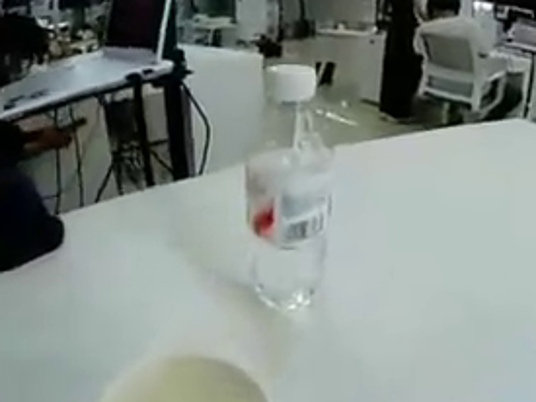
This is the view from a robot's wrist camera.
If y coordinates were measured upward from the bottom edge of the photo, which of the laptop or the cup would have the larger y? the laptop
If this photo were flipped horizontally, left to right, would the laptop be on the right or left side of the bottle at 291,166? right
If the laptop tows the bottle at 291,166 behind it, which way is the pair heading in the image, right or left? left
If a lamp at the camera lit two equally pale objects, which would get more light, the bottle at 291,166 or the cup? the cup
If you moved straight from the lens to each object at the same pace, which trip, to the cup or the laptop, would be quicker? the cup
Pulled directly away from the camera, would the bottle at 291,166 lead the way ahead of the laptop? no
